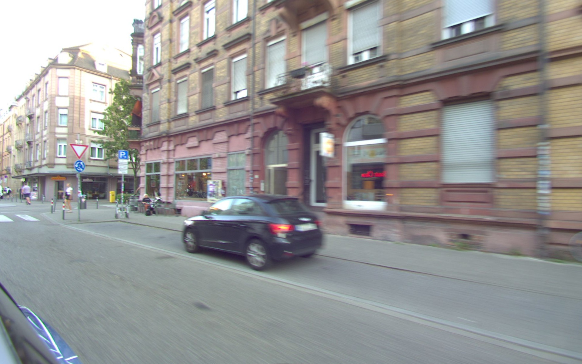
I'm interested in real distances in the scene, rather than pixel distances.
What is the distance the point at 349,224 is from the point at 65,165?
37539mm

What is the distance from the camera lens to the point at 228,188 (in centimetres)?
1389

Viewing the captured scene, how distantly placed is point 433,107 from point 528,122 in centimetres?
211

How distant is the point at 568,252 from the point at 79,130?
140ft

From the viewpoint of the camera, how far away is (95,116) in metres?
37.2

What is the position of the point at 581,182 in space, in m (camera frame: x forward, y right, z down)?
(6.26, 6.10, 0.02)

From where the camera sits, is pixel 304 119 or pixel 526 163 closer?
pixel 526 163

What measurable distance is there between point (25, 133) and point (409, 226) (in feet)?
185

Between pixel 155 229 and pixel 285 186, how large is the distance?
564 cm

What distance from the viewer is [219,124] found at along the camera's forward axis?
14.0 metres

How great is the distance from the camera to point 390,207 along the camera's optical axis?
8726 mm

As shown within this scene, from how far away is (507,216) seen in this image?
23.0 feet

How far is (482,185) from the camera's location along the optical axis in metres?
7.46

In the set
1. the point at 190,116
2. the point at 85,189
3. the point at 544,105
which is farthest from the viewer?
the point at 85,189

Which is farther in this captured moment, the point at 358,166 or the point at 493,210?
the point at 358,166

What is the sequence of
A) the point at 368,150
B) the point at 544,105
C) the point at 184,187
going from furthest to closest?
the point at 184,187 → the point at 368,150 → the point at 544,105

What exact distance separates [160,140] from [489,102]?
52.2ft

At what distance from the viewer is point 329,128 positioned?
438 inches

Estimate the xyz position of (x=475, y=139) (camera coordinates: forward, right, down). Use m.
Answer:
(7.79, 4.88, -1.04)

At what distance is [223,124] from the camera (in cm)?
1394

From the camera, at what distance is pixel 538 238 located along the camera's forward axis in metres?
6.64

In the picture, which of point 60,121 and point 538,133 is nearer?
point 538,133

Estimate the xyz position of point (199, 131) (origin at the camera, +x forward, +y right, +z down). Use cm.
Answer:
(1535, -442, -245)
